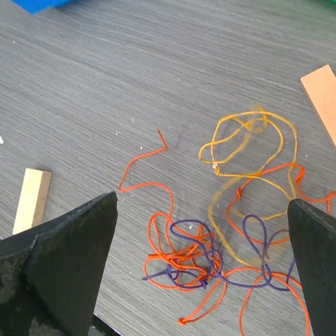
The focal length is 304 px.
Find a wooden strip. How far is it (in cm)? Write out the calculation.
Position in the image: (33, 199)
Edges: (19, 199), (45, 205)
Size in the image = sqrt((45 - 19)^2 + (205 - 199)^2) = 27 px
Actual size ≈ 2.9 cm
Distance from the camera = focal length * actual size / size in the image = 304 * 2.9 / 27 = 32.7 cm
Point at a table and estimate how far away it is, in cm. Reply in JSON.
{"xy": [83, 84], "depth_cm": 34.2}
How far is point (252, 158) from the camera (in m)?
0.275
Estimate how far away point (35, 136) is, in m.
0.355
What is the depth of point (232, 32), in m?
0.294
